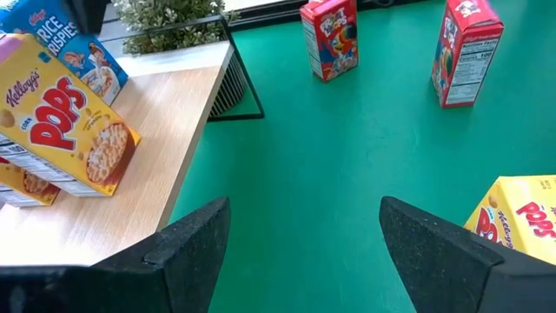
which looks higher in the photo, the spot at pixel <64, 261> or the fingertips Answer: the fingertips
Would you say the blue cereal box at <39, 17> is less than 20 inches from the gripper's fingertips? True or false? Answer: true
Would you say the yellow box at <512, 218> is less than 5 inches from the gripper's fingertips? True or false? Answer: false
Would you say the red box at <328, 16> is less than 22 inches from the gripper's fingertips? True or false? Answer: true
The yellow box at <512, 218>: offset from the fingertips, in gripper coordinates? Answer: right 5.9 inches, down 1.9 inches and forward 2.8 inches
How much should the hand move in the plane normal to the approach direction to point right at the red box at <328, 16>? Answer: right 2.3 inches and up 4.4 inches
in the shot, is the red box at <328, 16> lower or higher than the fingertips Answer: higher
